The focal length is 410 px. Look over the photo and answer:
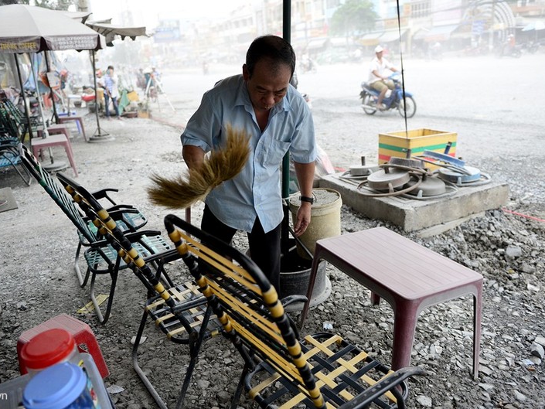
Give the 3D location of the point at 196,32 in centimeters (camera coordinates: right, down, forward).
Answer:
(-1326, -3003, 7075)

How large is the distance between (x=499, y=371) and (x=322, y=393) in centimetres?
126

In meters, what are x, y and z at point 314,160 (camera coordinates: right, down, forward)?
(0.24, -0.25, 2.33)

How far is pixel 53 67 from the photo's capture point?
57.5 feet

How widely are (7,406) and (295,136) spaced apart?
164 cm

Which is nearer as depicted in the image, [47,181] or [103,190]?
[47,181]

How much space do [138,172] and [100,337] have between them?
4.54m

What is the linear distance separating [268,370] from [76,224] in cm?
159

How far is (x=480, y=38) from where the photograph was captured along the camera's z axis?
2755cm

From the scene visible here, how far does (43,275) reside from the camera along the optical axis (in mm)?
3507

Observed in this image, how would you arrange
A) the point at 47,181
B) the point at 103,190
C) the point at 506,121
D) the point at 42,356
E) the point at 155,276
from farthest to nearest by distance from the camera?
the point at 506,121, the point at 103,190, the point at 47,181, the point at 155,276, the point at 42,356

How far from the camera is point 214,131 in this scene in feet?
6.61

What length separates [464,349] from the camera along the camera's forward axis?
2477mm

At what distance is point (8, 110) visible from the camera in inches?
340

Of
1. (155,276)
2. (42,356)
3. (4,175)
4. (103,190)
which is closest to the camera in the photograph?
(42,356)

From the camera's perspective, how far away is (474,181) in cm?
436

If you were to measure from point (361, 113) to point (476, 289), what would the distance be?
1056 centimetres

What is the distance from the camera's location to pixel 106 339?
2.64m

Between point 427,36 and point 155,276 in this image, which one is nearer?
point 155,276

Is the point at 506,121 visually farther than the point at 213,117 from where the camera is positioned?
Yes

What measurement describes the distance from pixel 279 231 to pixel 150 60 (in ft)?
213

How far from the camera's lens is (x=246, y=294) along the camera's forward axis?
1370 millimetres

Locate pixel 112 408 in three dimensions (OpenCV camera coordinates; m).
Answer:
(-0.50, 0.63, 1.25)
